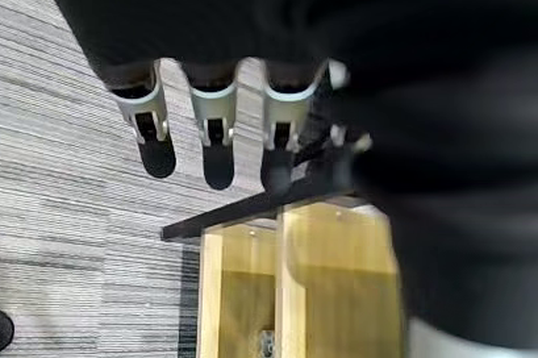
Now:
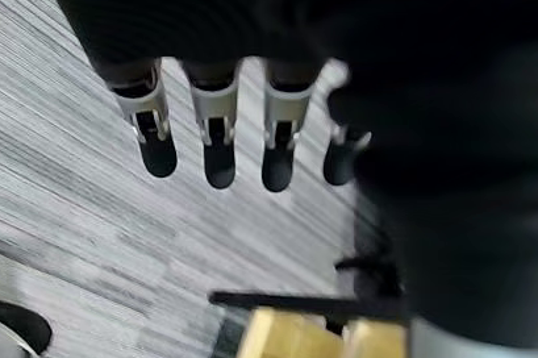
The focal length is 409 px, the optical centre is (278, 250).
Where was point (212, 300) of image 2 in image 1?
[164, 238]
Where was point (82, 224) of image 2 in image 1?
[0, 203]
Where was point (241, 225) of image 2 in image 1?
hidden
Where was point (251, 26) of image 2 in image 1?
on the gripper
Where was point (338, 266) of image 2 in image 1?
hidden
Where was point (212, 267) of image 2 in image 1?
[153, 205]
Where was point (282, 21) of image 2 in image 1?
on the gripper
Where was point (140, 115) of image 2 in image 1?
on the gripper
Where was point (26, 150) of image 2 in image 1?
out of view
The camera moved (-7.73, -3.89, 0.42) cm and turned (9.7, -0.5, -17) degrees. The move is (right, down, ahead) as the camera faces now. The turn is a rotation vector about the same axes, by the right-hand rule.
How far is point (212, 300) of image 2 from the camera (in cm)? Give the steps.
In image 1: (164, 238)
Lens distortion: small
Without the rotation = (164, 238) rotated by (-9.7, 0.5, 17) degrees = (166, 274)
Shift in x = 166 - 212 = -46 px
Pixels from centre = 166 - 278 = -112 px
Depth = (focal length × move right - pixels from centre × move ahead) / shift = (409 × (-7.73) - (-112) × 0.42) / (-46) = (-3161.57 - (-47.04)) / (-46) = -3114.53 / (-46) = 67.7 cm
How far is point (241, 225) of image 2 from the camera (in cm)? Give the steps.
In image 1: hidden, so can't triangulate
Depth by eye ≈ 72.6 cm
